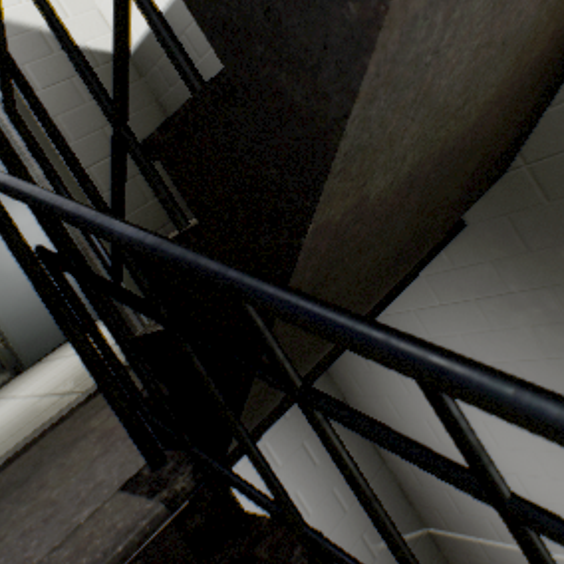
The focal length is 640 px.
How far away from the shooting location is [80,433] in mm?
2739

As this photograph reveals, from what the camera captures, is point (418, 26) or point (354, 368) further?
point (354, 368)

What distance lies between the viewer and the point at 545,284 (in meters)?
2.60

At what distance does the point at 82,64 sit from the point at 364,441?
3452 mm

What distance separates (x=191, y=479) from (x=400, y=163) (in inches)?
38.8

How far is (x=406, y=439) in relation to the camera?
945 millimetres

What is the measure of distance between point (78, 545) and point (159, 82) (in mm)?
2661

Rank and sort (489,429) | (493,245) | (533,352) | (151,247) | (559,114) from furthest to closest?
(489,429), (533,352), (493,245), (559,114), (151,247)

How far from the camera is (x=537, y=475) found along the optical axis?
3.34 meters

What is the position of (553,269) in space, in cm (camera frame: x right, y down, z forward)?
(108, -7, 253)

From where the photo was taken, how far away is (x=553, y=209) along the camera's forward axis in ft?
7.74

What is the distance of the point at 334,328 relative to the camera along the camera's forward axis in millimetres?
873

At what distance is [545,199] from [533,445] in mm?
1395

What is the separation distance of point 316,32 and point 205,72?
2.78 m

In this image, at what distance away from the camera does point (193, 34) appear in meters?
3.19

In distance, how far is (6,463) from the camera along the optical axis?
121 inches

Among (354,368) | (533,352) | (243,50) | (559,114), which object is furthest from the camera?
(354,368)

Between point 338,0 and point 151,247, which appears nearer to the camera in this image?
point 338,0

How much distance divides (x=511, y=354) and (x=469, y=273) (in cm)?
43

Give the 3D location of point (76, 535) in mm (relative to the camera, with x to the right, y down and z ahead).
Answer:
(-514, 612, 1781)

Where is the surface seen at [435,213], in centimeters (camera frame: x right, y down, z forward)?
(42, -20, 173)

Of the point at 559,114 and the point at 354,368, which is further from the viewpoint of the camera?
the point at 354,368

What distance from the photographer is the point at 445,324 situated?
3.15 m
